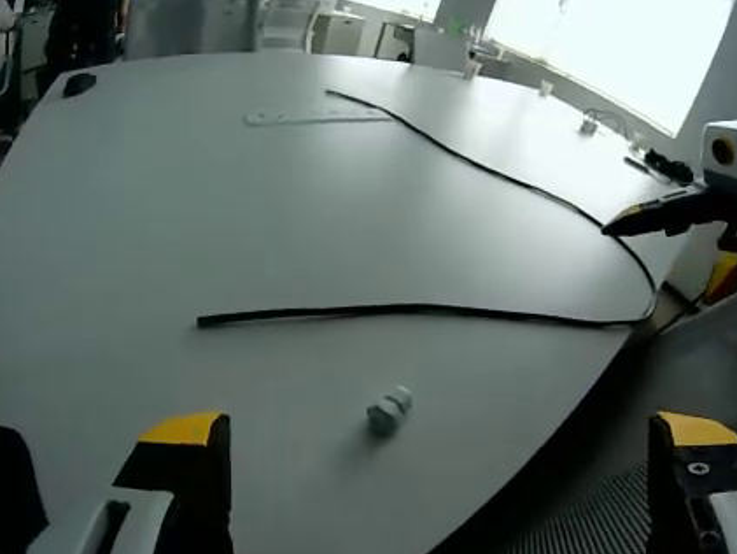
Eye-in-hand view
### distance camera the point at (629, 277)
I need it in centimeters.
About 44 cm.

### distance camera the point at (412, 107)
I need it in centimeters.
About 79 cm.

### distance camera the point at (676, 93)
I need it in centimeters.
About 163 cm.

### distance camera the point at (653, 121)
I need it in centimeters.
About 182 cm.

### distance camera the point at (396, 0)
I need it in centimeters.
About 354 cm.

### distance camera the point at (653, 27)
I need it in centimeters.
About 156 cm.

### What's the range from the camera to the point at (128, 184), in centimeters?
About 37 cm.

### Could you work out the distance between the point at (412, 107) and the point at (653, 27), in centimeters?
About 241 cm.

